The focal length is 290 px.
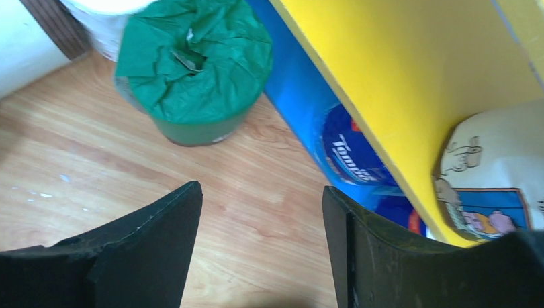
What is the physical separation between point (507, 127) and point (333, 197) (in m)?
0.16

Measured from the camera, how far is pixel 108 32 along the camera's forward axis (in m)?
0.24

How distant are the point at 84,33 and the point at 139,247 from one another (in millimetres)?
251

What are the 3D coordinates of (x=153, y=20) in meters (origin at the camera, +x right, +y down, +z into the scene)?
(-0.089, -0.100, 0.214)

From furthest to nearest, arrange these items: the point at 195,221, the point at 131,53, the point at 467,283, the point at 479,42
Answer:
the point at 479,42
the point at 131,53
the point at 195,221
the point at 467,283

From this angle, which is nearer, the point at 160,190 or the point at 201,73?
the point at 201,73

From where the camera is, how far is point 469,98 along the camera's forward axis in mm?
268

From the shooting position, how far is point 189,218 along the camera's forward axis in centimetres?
12.8

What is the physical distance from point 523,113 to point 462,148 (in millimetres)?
44

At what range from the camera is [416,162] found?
245 millimetres

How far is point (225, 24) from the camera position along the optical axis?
0.22 meters

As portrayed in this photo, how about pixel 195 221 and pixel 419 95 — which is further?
pixel 419 95

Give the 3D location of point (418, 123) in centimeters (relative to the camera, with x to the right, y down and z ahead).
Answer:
(12.6, -2.6, 24.8)

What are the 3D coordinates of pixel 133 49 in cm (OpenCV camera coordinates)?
(-10.2, -7.7, 21.1)

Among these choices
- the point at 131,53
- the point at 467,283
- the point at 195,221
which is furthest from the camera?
the point at 131,53

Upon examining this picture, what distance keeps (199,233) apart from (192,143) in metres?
0.10

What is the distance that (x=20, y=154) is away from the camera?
0.28m

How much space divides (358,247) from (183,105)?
0.562ft

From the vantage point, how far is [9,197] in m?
0.28

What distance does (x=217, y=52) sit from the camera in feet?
0.72

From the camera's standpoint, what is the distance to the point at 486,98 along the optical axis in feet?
0.90

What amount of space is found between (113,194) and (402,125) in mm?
293

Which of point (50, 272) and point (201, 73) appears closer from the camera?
point (50, 272)
